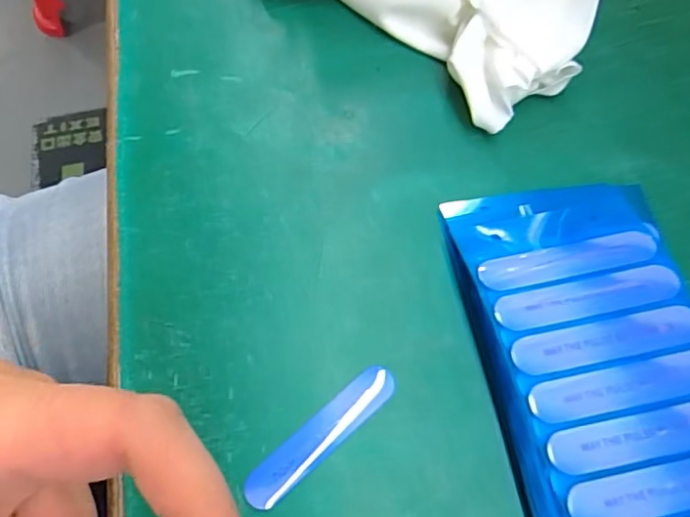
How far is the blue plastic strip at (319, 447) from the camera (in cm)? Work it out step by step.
Edge pixels: (247, 503), (389, 371)
Actual span ≈ 5.3 cm
Span in pixels = sqrt((389 - 247)^2 + (503 - 371)^2) = 194 px
Focal length ≈ 580 px
Depth = focal length * actual span / span in pixels = 580 * 5.3 / 194 = 15.8 cm
